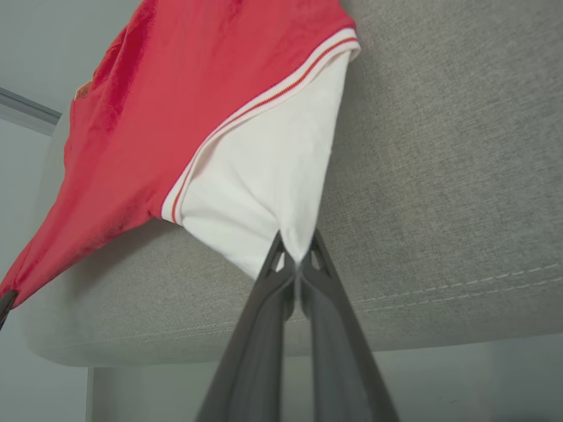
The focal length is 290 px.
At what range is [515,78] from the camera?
0.390 ft

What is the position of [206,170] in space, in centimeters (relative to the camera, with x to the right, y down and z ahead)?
(-4.3, -2.3, 16.5)

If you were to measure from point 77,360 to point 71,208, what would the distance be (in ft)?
0.666

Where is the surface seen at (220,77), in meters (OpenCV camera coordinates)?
(-0.043, -0.095, 0.203)

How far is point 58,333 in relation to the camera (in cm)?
37.2

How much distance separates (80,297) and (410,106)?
1.264 feet

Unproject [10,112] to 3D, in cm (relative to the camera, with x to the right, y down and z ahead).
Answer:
(-87.0, -31.8, 89.6)

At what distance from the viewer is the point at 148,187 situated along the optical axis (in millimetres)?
218

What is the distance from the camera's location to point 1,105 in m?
0.887

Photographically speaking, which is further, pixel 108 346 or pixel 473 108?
pixel 108 346

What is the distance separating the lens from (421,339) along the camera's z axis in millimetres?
148

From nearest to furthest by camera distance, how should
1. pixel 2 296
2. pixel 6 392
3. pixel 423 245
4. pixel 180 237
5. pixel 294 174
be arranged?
pixel 294 174 < pixel 423 245 < pixel 180 237 < pixel 2 296 < pixel 6 392

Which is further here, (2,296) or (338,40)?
(2,296)

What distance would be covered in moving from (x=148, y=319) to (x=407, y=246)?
235 millimetres

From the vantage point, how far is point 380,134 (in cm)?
14.9

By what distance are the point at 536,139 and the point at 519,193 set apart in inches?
0.91

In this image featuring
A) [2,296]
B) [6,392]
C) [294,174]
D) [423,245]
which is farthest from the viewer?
[6,392]

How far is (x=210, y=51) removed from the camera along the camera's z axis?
0.214m

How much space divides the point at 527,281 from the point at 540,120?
68 millimetres

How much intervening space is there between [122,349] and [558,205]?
0.365 m

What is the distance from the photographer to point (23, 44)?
81.4 centimetres

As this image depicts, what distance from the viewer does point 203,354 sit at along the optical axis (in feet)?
0.774

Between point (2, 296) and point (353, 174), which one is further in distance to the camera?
point (2, 296)
